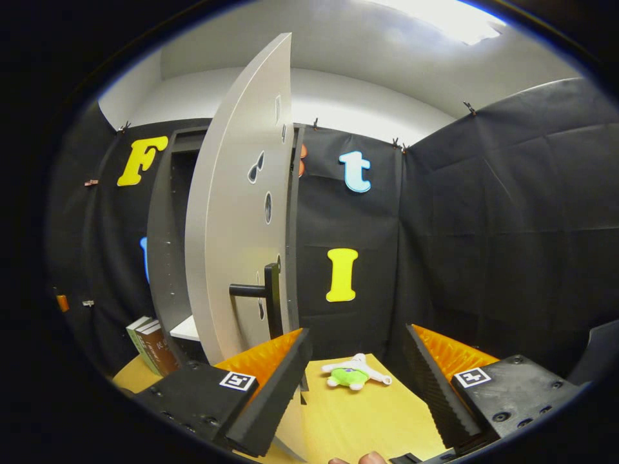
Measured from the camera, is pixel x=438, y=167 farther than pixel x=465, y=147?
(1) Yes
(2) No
1
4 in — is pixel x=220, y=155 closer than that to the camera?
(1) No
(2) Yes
1
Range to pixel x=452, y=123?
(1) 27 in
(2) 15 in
1
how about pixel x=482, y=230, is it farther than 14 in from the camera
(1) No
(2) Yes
2
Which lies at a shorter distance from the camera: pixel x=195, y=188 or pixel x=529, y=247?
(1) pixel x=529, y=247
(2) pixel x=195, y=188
2
